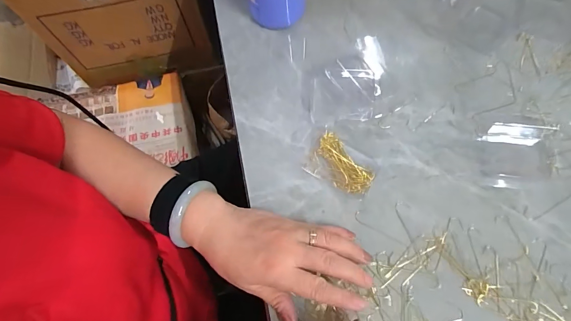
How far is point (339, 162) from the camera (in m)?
0.341
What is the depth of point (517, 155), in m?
0.350
